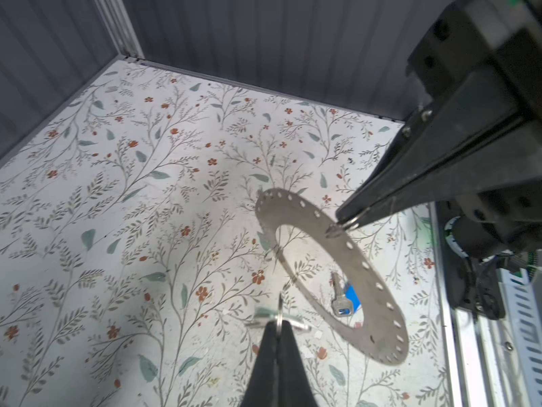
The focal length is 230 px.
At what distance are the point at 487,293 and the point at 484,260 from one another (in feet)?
0.161

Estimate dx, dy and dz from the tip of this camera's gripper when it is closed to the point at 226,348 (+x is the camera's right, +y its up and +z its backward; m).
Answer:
(-0.054, -0.110, -0.179)

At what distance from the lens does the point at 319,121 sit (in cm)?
47.3

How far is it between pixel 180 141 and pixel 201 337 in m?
0.312

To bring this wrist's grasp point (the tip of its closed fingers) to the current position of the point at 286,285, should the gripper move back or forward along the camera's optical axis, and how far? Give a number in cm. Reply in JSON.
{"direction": "forward", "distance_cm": 21.7}

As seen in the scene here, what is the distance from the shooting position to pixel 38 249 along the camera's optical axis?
32.2cm

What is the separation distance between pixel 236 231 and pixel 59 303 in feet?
0.757

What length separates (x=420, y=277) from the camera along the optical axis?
32.4 centimetres

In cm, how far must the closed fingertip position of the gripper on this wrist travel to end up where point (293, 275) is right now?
22.1

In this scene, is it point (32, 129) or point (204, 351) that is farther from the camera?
point (32, 129)

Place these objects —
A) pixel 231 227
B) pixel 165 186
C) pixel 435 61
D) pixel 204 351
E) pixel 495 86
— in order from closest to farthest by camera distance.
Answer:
pixel 495 86 → pixel 435 61 → pixel 204 351 → pixel 231 227 → pixel 165 186

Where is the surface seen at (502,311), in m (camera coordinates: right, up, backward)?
(0.310, -0.135, -0.297)

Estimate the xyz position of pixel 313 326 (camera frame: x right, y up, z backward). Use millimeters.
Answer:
(54, -146, -287)

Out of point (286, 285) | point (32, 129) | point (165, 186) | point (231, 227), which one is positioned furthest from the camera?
point (32, 129)

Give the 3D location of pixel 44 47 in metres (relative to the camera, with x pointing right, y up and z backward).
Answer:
(-0.424, 0.274, -0.440)

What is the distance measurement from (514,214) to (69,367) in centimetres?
41.5

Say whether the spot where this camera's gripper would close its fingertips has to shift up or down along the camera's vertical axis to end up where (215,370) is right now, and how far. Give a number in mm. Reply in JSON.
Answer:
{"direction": "down", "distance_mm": 128}

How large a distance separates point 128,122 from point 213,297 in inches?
14.14

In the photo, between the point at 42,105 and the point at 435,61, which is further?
the point at 42,105

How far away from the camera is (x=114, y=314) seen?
28.7 cm

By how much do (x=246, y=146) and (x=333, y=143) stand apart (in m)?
0.169

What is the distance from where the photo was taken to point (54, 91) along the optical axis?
47.3cm

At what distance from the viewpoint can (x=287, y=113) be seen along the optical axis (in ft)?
1.581

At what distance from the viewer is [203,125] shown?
455 millimetres

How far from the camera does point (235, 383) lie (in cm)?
25.7

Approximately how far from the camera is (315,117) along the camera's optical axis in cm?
47.9

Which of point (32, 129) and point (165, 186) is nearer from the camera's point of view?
point (165, 186)
